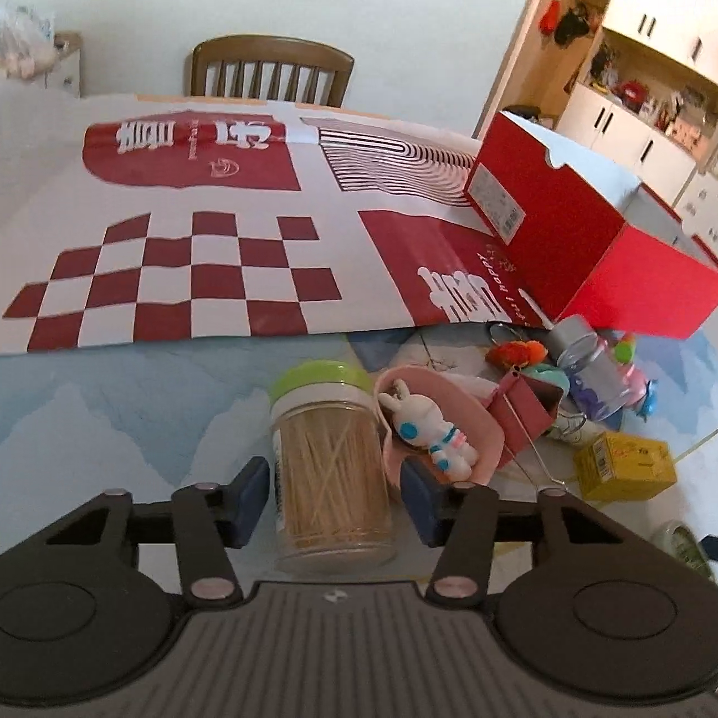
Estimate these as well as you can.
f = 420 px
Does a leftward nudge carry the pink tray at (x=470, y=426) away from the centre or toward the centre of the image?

Toward the centre.

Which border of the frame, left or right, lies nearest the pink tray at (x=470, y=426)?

Right.

